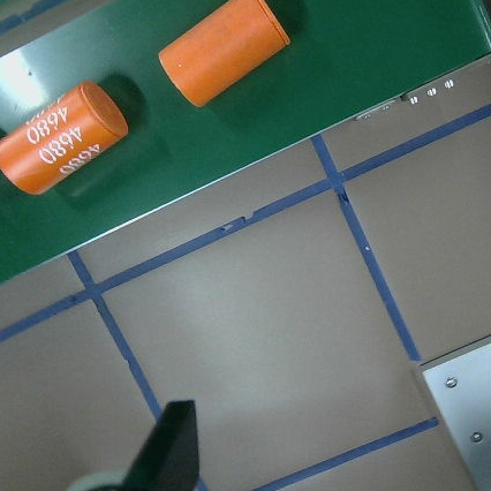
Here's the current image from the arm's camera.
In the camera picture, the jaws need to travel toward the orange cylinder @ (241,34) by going up.
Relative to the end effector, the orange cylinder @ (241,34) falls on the left.
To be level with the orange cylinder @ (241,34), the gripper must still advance 22 centimetres.
